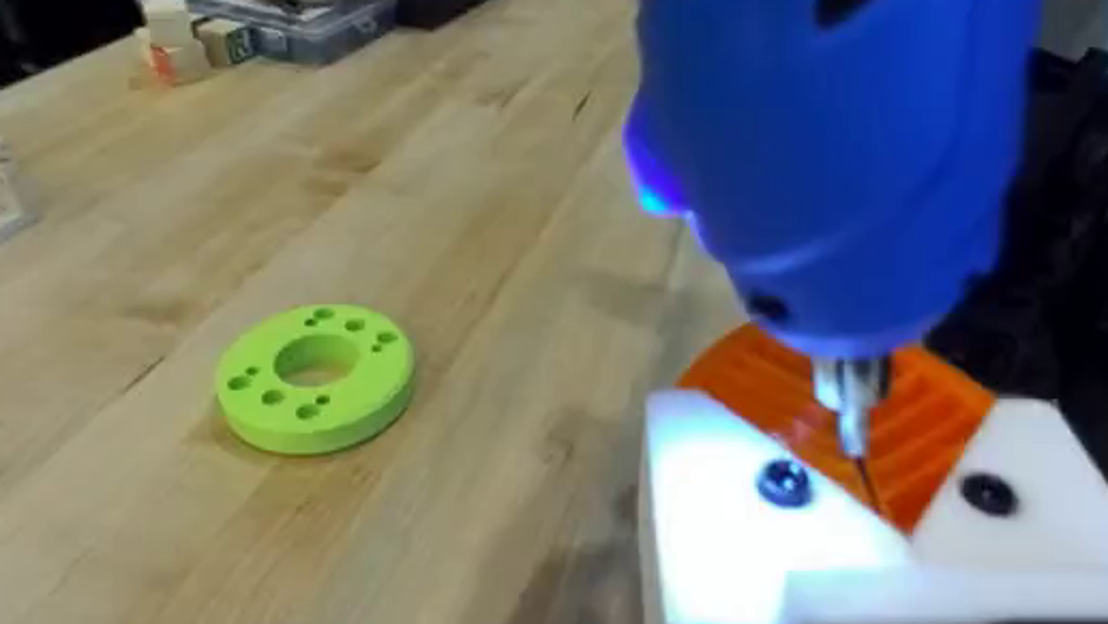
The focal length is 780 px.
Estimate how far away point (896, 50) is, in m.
0.077
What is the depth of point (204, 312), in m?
0.419
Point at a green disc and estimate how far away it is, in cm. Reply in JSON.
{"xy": [313, 372], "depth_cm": 38.4}
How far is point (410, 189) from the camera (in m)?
0.535
